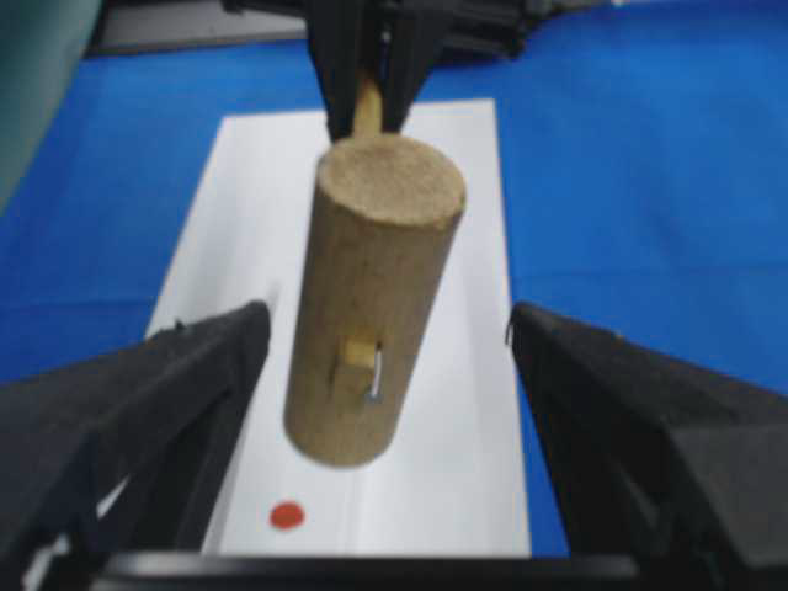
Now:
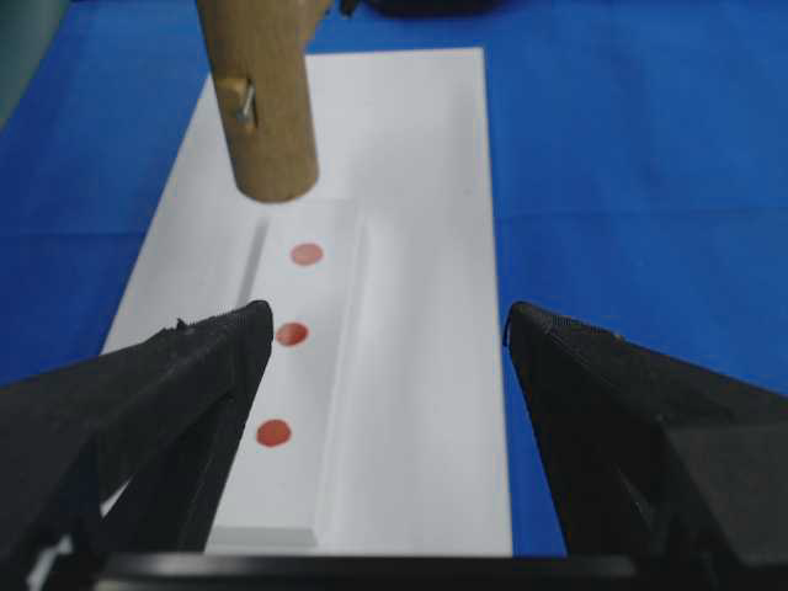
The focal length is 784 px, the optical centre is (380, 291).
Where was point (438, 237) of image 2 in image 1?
[453, 299]
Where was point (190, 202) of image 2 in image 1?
[200, 266]
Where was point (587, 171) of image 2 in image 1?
[604, 227]
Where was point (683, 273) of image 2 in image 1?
[707, 335]
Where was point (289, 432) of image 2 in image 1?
[303, 514]
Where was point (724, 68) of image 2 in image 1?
[740, 116]
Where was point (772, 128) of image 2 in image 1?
out of view
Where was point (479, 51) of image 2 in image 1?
[490, 104]
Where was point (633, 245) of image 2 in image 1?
[653, 305]
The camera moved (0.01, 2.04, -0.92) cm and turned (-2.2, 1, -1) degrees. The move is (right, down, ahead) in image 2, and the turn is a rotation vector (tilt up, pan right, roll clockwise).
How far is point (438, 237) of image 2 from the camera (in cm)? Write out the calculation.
In image 1: (453, 299)
Lens distortion: small
Corrected for the turn = (453, 299) rotated by (2.2, -1, 1) degrees = (439, 270)
Disparity in y = 270 − 237 = 33 px
Pixels from centre = 270 − 291 = -21 px
Depth = (focal length × move down − pixels from centre × move ahead) / disparity = (784 × 2.04 − (-21) × (-0.92)) / 33 = (1599.36 − 19.32) / 33 = 1580.04 / 33 = 47.9 cm
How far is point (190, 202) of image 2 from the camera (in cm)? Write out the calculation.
In image 1: (200, 266)
Lens distortion: small
Corrected for the turn = (200, 266) rotated by (2.2, -1, 1) degrees = (186, 232)
Disparity in y = 232 − 202 = 30 px
Pixels from centre = 232 − 291 = -59 px
Depth = (focal length × move down − pixels from centre × move ahead) / disparity = (784 × 2.04 − (-59) × (-0.92)) / 30 = (1599.36 − 54.28) / 30 = 1545.08 / 30 = 51.5 cm
